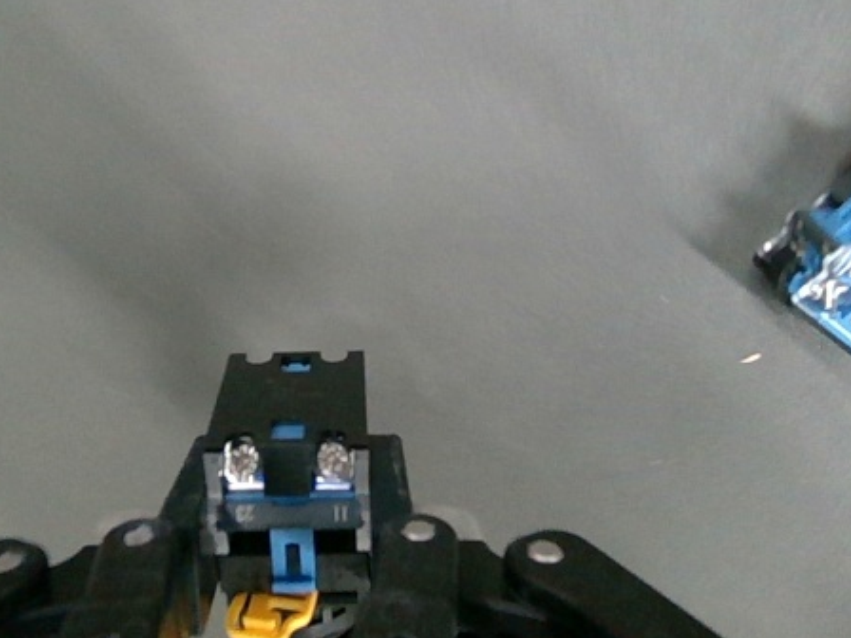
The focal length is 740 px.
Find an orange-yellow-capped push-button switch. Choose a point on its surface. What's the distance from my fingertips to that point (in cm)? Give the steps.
Where the fingertips would meet: at (299, 510), depth ≈ 16.4 cm
Orange-yellow-capped push-button switch: at (261, 621), depth ≈ 13.4 cm
Ahead = object depth − fingertip depth = 13.4 − 16.4 = -3.0 cm
Right of the fingertips ≈ -0.5 cm
Down from the fingertips ≈ 0.9 cm
Distance = √(ahead² + right² + down²) = √((-3.0)² + (-0.5)² + 0.9²) = 3.2 cm
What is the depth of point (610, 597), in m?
0.10
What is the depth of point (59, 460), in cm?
26.4
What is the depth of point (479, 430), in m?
0.23
